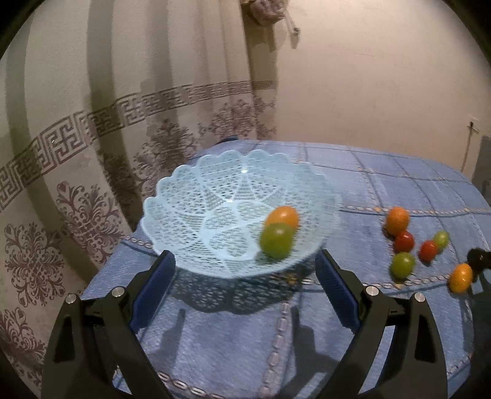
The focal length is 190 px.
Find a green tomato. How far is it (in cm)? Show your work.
Pixel: (276, 236)
Endpoints: (273, 258), (279, 223)
Apparent span = sqrt((279 - 273)^2 + (258 - 223)^2) = 36 px
Physical span: about 3.4 cm
Depth = focal length * physical span / apparent span = 190 * 3.4 / 36 = 17.9 cm
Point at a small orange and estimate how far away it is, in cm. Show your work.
Pixel: (287, 215)
Endpoints: (268, 215), (298, 218)
Apparent span = sqrt((298 - 268)^2 + (218 - 215)^2) = 30 px
Physical span: about 3.4 cm
Depth = focal length * physical span / apparent span = 190 * 3.4 / 30 = 21.5 cm
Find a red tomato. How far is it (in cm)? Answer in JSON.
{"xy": [399, 244], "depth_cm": 16.4}
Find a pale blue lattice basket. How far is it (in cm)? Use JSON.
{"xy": [207, 214], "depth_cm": 25.9}
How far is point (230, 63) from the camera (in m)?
0.547
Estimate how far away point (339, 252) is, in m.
0.188
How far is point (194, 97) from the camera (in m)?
0.384
